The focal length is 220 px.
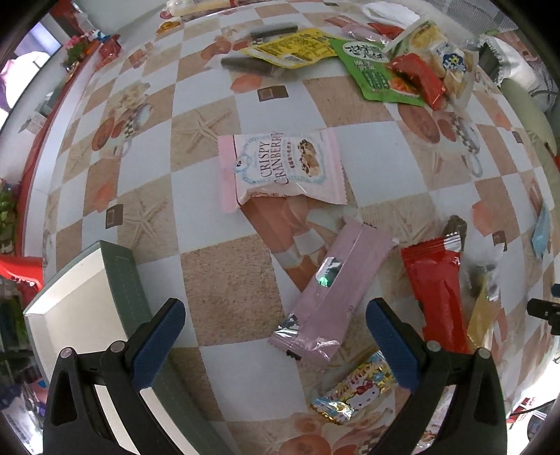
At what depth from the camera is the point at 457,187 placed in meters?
0.128

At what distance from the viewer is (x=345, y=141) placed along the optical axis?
14.3cm

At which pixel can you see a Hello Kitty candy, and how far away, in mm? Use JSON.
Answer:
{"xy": [354, 392], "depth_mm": 111}

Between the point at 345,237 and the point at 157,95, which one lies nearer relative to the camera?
the point at 345,237

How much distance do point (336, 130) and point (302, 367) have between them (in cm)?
17.0

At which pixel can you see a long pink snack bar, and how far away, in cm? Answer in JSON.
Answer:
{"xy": [331, 291], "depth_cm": 12.7}

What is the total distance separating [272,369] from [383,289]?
8.8cm

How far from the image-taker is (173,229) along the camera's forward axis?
0.145 metres

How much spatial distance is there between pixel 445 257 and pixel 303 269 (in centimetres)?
9.0

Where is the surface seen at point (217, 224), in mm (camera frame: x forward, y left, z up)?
(142, 39, 10)

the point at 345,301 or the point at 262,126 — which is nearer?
the point at 345,301

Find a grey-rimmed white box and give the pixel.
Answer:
(81, 305)

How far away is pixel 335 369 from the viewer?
0.117m

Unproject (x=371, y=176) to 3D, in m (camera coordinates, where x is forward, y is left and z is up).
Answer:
(0.137, -0.068, 0.044)

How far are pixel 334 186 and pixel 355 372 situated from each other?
0.403 ft

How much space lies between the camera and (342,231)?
0.436ft

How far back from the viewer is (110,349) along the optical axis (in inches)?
2.25

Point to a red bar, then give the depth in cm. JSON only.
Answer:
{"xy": [438, 294], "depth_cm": 9.5}

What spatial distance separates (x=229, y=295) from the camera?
133 millimetres

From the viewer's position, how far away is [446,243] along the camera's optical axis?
0.099 meters

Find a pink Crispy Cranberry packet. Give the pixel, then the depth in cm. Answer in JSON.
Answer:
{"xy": [282, 170], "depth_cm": 12.3}

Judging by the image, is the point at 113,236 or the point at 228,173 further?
the point at 113,236
